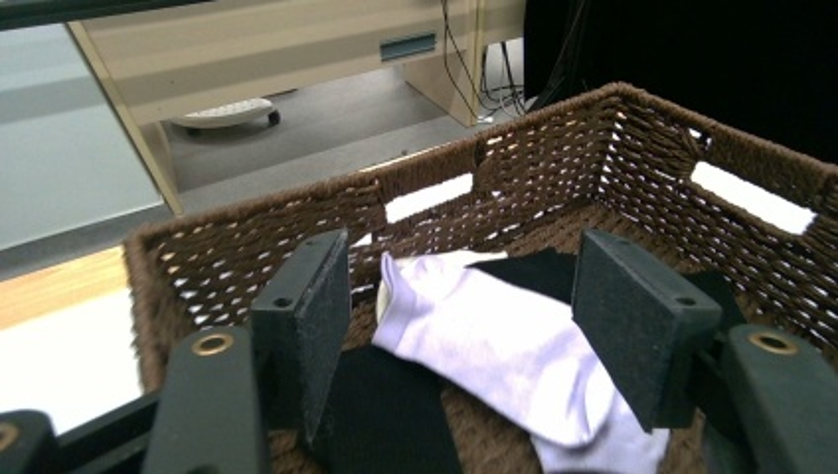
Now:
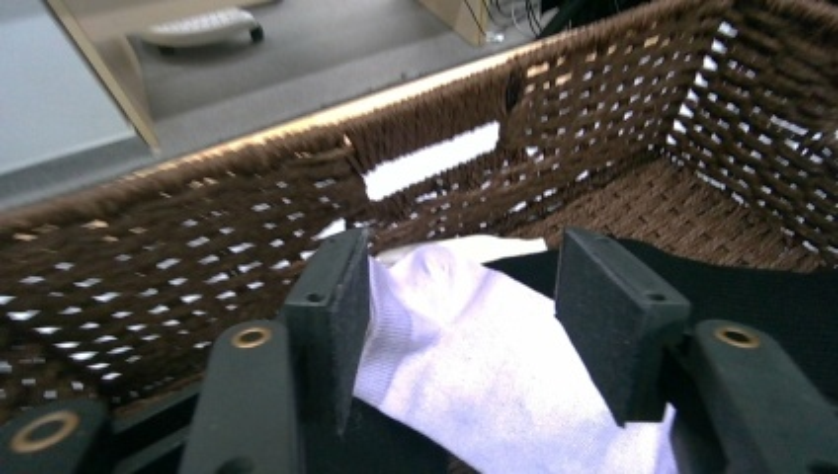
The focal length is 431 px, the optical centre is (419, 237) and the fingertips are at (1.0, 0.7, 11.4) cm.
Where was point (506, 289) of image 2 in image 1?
[479, 278]
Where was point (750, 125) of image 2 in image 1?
[644, 176]
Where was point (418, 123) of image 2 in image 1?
[419, 172]
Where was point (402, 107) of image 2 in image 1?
[409, 161]
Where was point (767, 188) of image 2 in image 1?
[663, 219]
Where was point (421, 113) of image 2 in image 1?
[421, 165]
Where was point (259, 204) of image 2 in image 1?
[321, 220]
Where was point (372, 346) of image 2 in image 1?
[390, 311]
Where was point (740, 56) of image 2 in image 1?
[631, 131]
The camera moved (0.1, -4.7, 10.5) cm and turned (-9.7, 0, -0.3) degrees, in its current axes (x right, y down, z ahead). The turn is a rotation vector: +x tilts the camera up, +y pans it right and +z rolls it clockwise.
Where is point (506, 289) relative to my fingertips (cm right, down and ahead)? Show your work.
Match in image 1: (479, 278)
Lens distortion: small
Corrected for the turn = (479, 278) rotated by (9.7, 0, 0.3) degrees = (479, 205)
Disparity in y = 205 − 289 = -84 px
Pixels from centre = 205 − 237 = -32 px
Depth = (focal length × move down − pixels from centre × move ahead) / disparity = (431 × (-4.7) − (-32) × 10.5) / (-84) = (-2025.7 − (-336)) / (-84) = -1689.7 / (-84) = 20.1 cm
Right of the camera = (x − centre x) × depth / focal length = (506 − 419) × 20.1 / 431 = 4.1 cm
Down from the camera = (y − centre y) × depth / focal length = (289 − 237) × 20.1 / 431 = 2.4 cm
Offset = (right, down, depth) − fingertips = (4.1, 2.4, 20.1) − (1.0, 0.7, 11.4) = (3.1, 1.7, 8.7) cm
Would closing now pinch that exact spot? no
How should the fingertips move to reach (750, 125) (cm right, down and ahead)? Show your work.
Match in image 1: (644, 176)
Lens distortion: small
Corrected for the turn = (644, 176) rotated by (9.7, 0, 0.3) degrees = (653, 100)
Disparity in x = 653 − 750 = -97 px
Pixels from centre = 653 − 419 = 234 px
Depth = (focal length × move right − pixels from centre × move ahead) / disparity = (431 × 0.1 − 234 × 10.5) / (-97) = (43.1 − 2457) / (-97) = -2413.9 / (-97) = 24.9 cm
Right of the camera ≈ 19.3 cm
Down from the camera ≈ -6.6 cm
Offset = (right, down, depth) − fingertips = (19.3, -6.6, 24.9) − (1.0, 0.7, 11.4) = (18.3, -7.3, 13.5) cm
Would closing now pinch that exact spot? no
